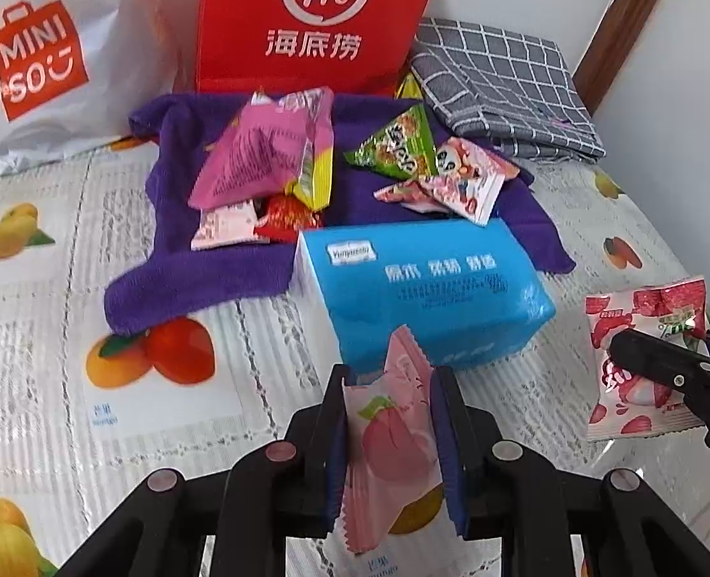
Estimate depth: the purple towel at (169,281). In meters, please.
Estimated at 0.220m.

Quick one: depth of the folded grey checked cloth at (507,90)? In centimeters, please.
That's 45.9cm.

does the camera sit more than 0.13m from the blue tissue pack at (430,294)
yes

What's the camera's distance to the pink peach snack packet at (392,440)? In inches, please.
Close to 4.3in.

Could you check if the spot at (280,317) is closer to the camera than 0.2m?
no

